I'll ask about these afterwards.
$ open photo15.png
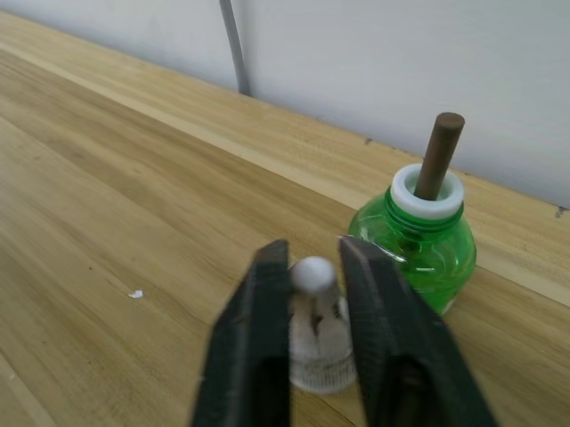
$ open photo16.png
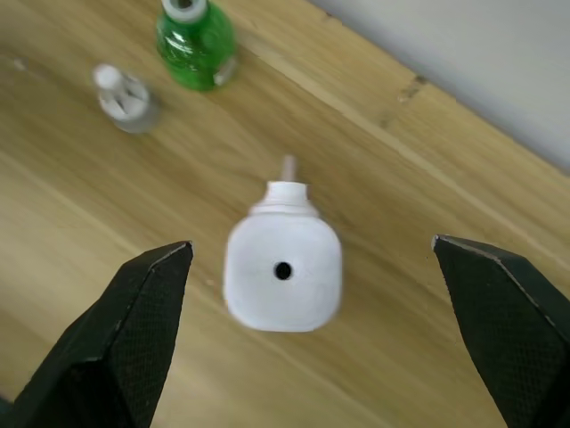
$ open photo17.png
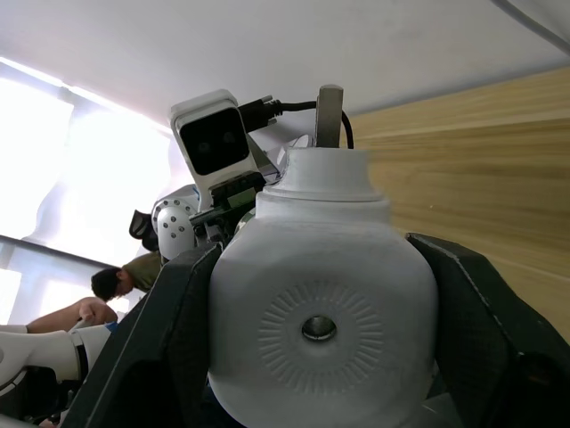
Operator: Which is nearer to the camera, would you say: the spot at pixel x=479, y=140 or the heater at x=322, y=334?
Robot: heater at x=322, y=334
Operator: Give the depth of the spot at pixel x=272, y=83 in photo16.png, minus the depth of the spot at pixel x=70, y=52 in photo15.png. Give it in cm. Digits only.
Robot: -12.9
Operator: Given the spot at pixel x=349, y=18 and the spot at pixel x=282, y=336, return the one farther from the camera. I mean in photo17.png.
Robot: spot at pixel x=349, y=18
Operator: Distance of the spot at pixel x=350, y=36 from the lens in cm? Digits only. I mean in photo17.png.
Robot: 48.7
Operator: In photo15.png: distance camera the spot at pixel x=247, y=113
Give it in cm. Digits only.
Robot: 25.2
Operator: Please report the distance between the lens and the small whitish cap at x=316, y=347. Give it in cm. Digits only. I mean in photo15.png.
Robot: 10.0
